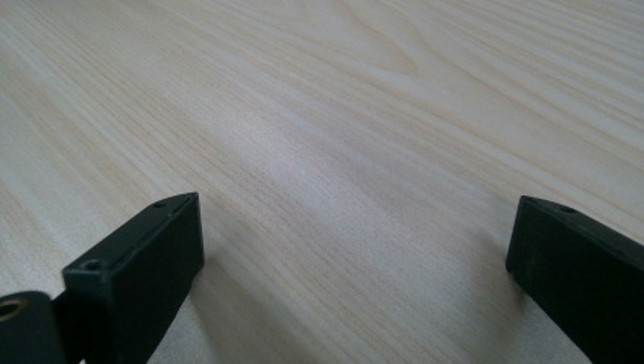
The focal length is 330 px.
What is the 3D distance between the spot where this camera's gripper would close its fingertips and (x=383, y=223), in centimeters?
1.5

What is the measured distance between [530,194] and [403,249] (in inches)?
1.90

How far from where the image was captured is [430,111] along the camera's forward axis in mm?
125

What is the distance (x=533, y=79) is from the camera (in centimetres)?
13.3

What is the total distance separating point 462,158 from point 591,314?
62 mm

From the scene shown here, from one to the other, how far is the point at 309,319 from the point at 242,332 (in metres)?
0.019

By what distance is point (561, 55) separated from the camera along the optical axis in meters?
0.139

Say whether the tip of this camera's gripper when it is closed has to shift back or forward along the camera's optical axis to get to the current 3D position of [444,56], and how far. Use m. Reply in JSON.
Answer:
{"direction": "forward", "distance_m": 0.026}

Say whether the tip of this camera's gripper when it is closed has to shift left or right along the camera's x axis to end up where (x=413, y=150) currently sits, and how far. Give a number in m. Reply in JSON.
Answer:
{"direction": "right", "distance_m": 0.024}

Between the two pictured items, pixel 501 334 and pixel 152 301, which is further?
pixel 501 334

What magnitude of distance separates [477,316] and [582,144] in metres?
0.076

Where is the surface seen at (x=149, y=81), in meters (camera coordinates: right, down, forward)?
(-0.070, -0.041, 0.133)

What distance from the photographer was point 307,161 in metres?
0.115

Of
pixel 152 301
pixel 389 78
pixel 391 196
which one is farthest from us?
pixel 389 78

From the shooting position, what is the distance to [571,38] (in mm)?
144

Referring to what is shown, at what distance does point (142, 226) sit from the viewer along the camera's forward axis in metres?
0.062

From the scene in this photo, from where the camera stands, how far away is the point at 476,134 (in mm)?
120

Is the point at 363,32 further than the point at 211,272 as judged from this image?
Yes

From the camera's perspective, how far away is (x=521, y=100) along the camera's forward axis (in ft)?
0.418

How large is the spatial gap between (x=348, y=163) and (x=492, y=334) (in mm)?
66

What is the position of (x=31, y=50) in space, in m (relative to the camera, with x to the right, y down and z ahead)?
(-0.126, -0.057, 0.142)

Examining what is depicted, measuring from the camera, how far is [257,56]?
139mm

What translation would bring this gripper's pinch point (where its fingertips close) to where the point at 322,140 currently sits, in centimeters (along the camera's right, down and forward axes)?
(-0.8, -2.1, 0.7)

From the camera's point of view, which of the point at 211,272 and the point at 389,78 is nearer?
the point at 211,272

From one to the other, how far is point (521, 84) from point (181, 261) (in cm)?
13.8

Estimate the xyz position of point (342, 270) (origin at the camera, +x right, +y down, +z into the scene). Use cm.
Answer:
(0.6, 2.6, 9.8)

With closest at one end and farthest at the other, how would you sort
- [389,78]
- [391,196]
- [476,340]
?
1. [476,340]
2. [391,196]
3. [389,78]
